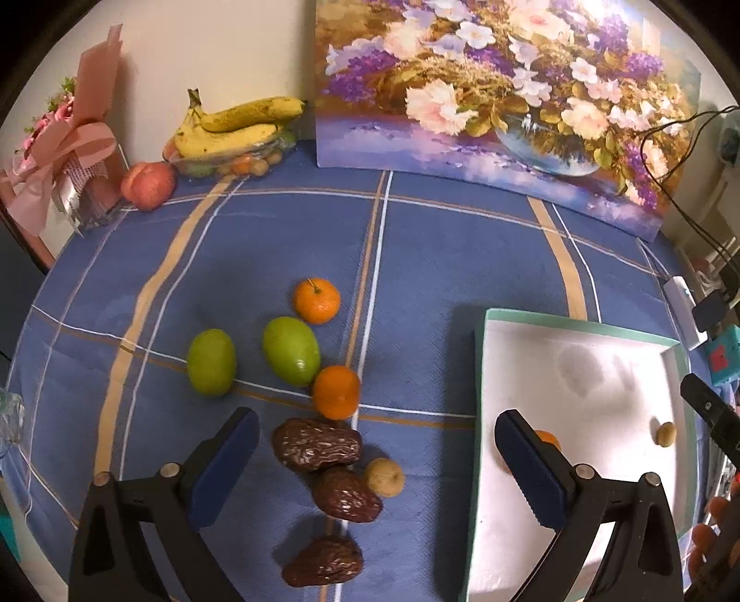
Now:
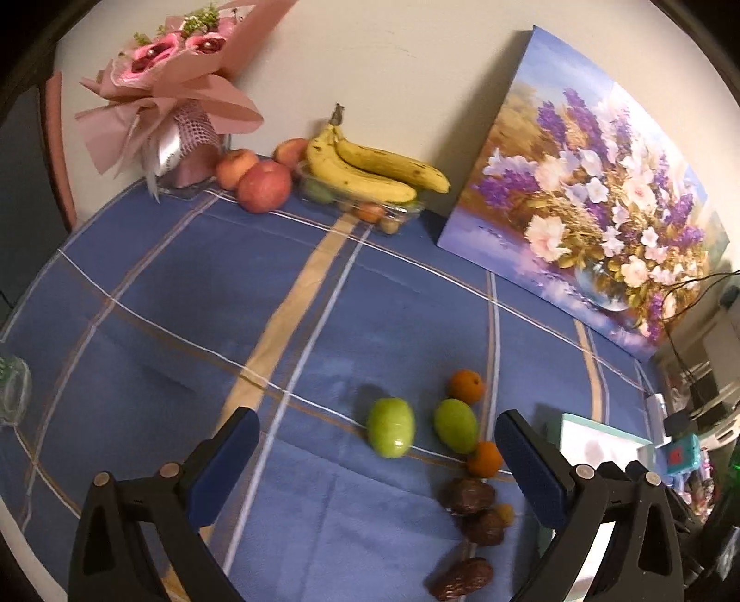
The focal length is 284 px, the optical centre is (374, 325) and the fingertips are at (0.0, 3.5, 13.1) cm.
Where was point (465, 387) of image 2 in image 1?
[300, 299]
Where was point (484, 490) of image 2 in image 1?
[329, 436]
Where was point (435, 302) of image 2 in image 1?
[296, 220]
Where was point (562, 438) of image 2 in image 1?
[485, 348]
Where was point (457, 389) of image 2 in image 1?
[295, 304]
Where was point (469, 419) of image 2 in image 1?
[300, 338]
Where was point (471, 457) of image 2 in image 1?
[312, 389]
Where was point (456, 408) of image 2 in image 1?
[281, 328]
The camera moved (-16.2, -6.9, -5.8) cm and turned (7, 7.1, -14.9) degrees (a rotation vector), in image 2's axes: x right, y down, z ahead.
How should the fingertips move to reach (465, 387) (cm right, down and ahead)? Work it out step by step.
In image 1: (300, 299)
Lens distortion: small
Corrected for the turn = (300, 299) rotated by (-7, -7.1, 14.9) degrees = (267, 310)
Disparity in x = 267 - 465 = -198 px
Pixels from centre = 267 - 374 = -107 px
Depth = (focal length * move right - pixels from centre * move ahead) / disparity = (284 * (-16.2) - (-107) * (-5.8)) / (-198) = (-4600.8 - 620.6) / (-198) = -5221.4 / (-198) = 26.4 cm
Right of the camera ~ 8.9 cm
Down from the camera ~ 6.0 cm
From the fingertips = (right, down, depth) - fingertips = (8.9, 6.0, 26.4) - (0.0, 3.5, 13.1) = (8.9, 2.5, 13.3) cm
Between the fingers? no
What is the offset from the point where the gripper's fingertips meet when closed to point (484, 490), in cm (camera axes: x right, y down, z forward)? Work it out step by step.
In image 1: (329, 436)
Lens distortion: too large to triangulate
Depth by eye ~ 20.1 cm
Right of the camera ~ 9.4 cm
Down from the camera ~ 14.1 cm
From the fingertips = (right, down, depth) - fingertips = (9.4, 14.1, 20.1) - (0.0, 3.5, 13.1) = (9.4, 10.6, 7.0) cm
Between the fingers? no
